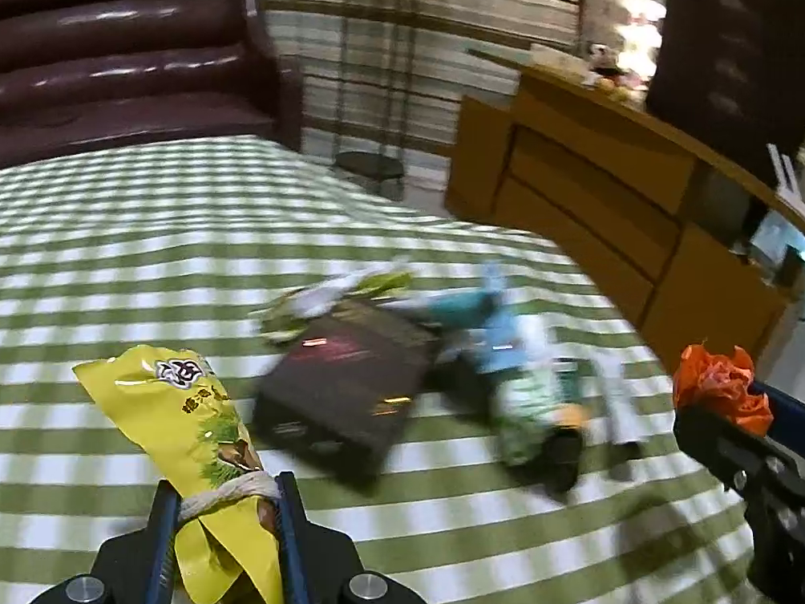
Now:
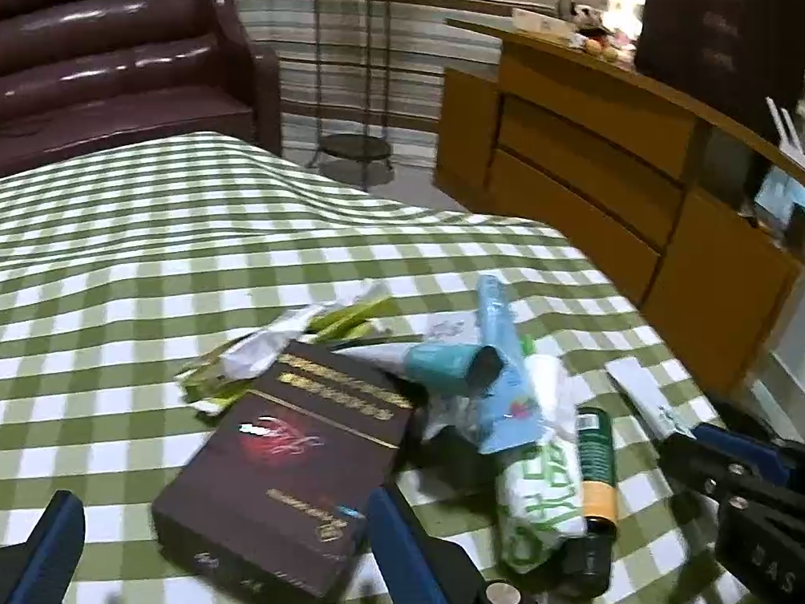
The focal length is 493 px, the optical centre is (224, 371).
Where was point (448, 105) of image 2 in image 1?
[463, 131]
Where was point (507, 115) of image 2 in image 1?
[519, 145]
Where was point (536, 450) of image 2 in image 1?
[521, 373]
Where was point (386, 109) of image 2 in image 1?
[402, 131]
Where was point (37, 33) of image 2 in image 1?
[72, 27]
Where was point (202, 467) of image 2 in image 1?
[285, 364]
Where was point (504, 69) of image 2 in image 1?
[519, 100]
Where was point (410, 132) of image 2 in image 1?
[424, 155]
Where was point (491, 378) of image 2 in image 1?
[489, 316]
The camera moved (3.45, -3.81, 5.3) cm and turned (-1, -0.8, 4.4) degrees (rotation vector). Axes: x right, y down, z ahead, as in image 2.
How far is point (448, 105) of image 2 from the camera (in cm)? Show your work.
In image 1: (463, 131)
Lens distortion: too large to triangulate
Estimated depth: about 142.1 cm
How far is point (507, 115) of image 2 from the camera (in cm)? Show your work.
In image 1: (519, 145)
Lens distortion: too large to triangulate
Estimated depth: about 117.6 cm
